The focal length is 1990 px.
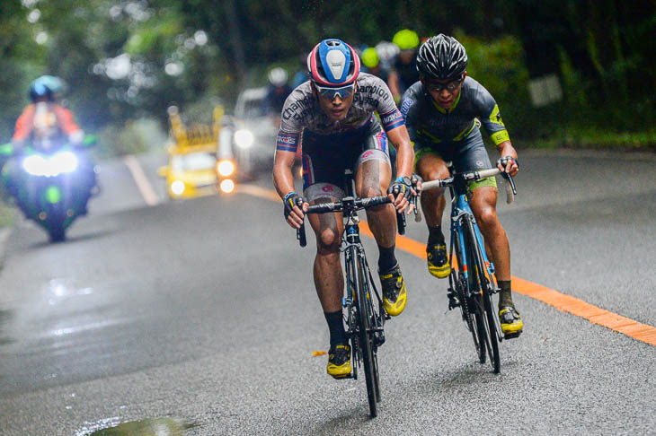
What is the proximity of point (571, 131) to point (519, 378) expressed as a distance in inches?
1108

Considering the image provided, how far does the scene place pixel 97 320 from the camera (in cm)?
1895

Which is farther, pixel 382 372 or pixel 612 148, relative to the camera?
pixel 612 148

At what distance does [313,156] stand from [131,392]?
245cm

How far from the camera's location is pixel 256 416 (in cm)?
1122

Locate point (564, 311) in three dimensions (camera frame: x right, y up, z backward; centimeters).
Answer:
(163, -65, -1369)

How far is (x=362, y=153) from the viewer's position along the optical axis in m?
11.6

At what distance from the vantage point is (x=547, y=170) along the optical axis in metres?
31.9

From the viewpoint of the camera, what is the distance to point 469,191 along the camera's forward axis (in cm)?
1205

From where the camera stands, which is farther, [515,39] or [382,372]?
[515,39]

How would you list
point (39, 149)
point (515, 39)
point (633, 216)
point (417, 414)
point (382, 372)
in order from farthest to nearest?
point (515, 39), point (39, 149), point (633, 216), point (382, 372), point (417, 414)

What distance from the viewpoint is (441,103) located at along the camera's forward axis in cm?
1199

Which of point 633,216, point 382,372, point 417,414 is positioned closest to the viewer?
point 417,414

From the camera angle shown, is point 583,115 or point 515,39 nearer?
point 583,115

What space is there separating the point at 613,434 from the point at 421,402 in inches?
83.7

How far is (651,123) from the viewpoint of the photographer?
1321 inches

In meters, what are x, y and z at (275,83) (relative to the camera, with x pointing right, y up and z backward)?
(-1.18, 3.02, -44.81)

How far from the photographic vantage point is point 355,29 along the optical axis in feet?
229

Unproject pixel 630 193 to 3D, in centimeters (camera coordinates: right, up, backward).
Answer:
(363, 30, -2391)

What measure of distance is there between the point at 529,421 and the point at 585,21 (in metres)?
34.0

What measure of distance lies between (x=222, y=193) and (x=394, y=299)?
3424 centimetres

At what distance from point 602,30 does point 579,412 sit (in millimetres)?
32565

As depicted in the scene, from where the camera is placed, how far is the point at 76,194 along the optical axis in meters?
30.4
